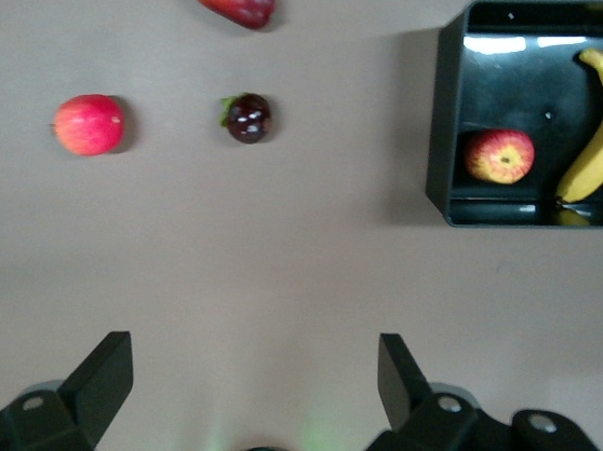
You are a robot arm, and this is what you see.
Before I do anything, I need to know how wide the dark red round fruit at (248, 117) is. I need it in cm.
5.9 cm
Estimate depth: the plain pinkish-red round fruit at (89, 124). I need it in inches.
19.4 in
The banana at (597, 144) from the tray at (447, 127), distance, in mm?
217 mm
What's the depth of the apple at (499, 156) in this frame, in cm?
48.9 cm
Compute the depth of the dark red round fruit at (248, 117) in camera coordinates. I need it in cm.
50.0 cm
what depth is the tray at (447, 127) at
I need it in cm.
47.1 cm
